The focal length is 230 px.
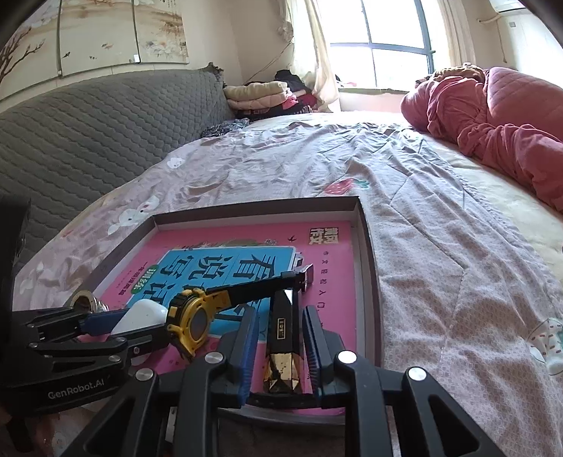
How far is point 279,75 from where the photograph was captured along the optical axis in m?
2.238

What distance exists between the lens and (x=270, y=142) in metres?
0.707

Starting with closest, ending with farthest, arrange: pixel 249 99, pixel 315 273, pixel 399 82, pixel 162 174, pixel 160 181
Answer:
1. pixel 315 273
2. pixel 160 181
3. pixel 162 174
4. pixel 249 99
5. pixel 399 82

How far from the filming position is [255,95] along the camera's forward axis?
165.8 centimetres

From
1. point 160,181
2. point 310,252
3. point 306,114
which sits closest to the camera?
point 310,252

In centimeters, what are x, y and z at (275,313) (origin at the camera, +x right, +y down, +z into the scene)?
(-0.4, 5.3, 13.8)

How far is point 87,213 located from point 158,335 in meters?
0.714

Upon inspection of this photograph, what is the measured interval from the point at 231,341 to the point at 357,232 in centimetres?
17.6

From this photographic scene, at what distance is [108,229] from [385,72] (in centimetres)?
360.6

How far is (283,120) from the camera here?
1378 mm

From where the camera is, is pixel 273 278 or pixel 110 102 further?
pixel 110 102

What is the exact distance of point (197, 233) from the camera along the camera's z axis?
0.990 feet

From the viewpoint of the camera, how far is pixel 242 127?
4.709 feet

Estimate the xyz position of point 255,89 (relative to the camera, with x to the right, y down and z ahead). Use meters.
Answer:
(-0.213, -1.146, 1.644)

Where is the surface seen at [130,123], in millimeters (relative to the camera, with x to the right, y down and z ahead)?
(-694, -511, 830)

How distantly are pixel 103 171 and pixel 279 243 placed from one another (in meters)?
0.880

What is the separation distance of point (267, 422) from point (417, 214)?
0.902ft

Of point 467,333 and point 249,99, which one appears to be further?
point 249,99

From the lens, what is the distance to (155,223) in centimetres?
32.9

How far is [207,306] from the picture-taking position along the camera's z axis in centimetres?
14.9

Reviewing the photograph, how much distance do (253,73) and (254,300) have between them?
9.528ft

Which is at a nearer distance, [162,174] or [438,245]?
[438,245]

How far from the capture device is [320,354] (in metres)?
0.076
